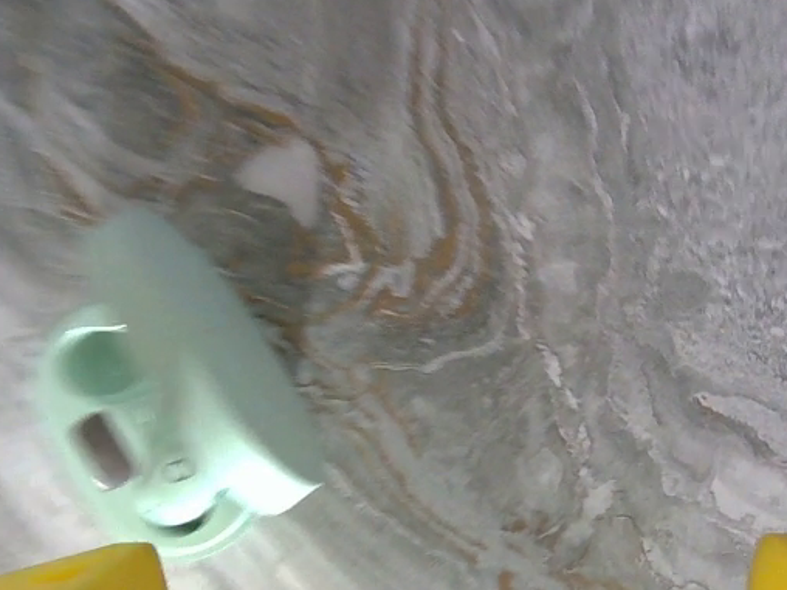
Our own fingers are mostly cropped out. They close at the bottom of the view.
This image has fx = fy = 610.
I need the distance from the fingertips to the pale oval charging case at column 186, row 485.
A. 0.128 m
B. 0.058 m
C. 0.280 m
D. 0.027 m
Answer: B
